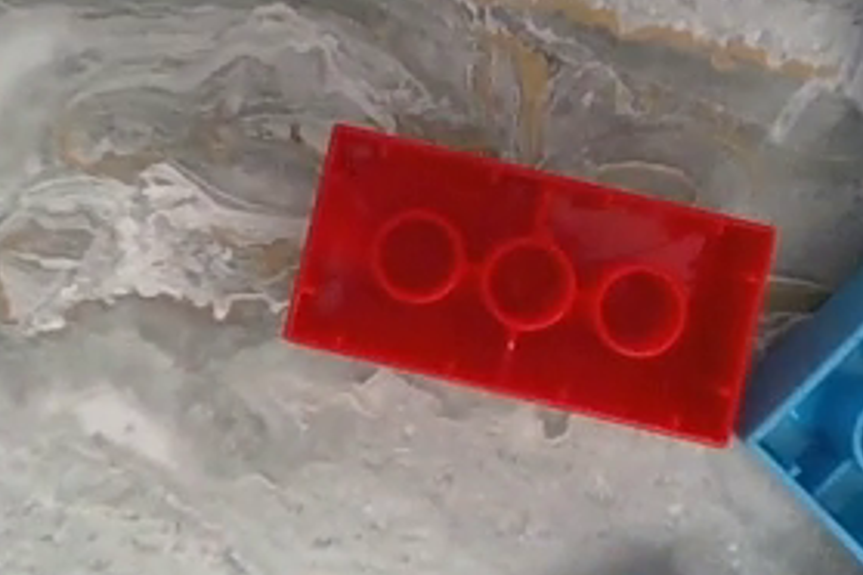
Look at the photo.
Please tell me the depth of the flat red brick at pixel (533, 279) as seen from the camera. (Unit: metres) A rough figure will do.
0.17m
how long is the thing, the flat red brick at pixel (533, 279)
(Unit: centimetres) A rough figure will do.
6cm
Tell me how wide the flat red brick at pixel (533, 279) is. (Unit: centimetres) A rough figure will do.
3cm
